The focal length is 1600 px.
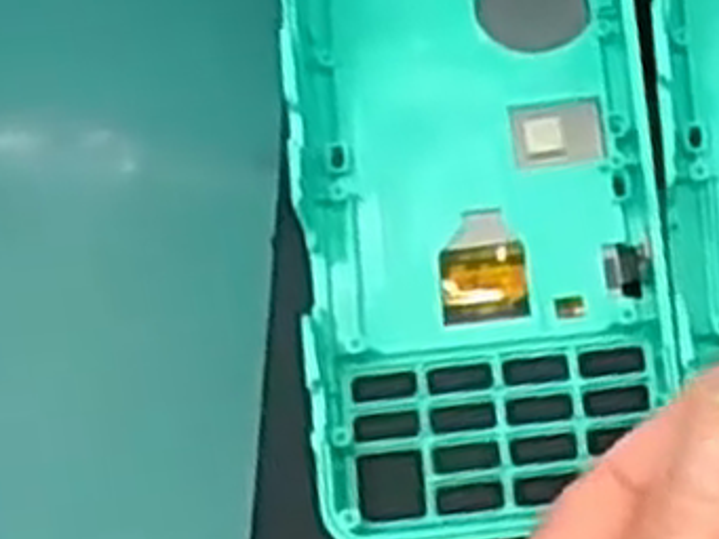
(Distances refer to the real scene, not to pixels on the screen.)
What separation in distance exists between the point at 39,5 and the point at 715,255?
1.279 feet

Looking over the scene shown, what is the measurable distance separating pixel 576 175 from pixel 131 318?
36.7 cm

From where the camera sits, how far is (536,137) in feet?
1.148

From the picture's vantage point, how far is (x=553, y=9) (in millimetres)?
361

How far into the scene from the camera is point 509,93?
0.355 m

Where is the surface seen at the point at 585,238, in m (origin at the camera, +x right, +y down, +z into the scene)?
(0.049, -0.007, 0.340)

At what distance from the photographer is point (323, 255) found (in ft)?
1.139

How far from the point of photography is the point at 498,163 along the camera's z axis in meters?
0.349

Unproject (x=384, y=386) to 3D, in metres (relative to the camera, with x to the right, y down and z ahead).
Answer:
(0.006, 0.025, 0.342)

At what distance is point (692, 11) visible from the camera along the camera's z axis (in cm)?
35.1

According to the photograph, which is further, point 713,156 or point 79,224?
point 79,224

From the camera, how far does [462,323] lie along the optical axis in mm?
339

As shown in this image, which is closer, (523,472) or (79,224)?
(523,472)

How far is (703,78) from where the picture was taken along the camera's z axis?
13.62 inches

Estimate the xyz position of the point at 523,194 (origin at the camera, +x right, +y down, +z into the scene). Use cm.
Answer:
(3.6, -1.6, 34.5)

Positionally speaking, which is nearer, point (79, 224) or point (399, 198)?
point (399, 198)

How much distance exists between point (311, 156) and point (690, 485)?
127 millimetres

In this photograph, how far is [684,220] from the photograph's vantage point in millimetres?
335

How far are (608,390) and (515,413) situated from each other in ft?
0.066
